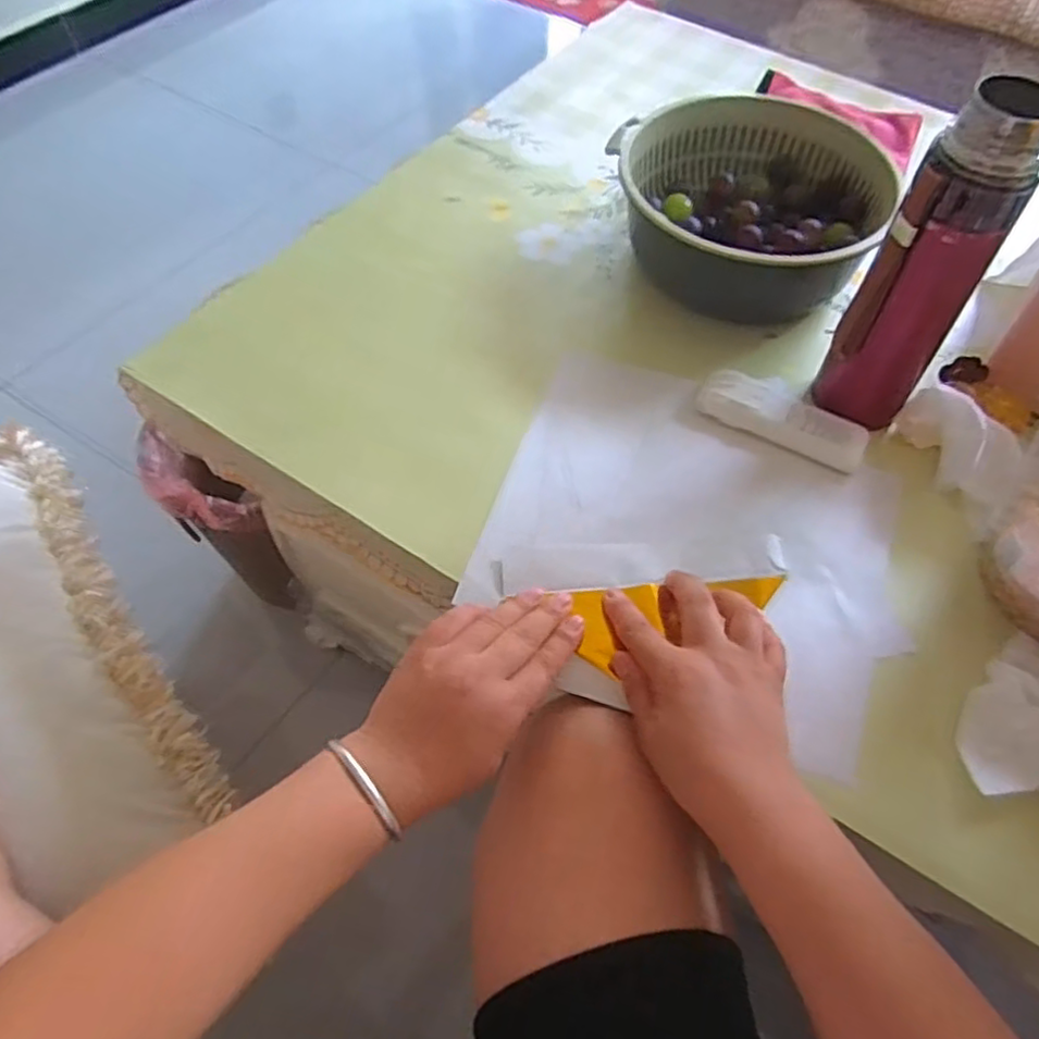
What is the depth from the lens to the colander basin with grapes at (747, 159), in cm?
60.5
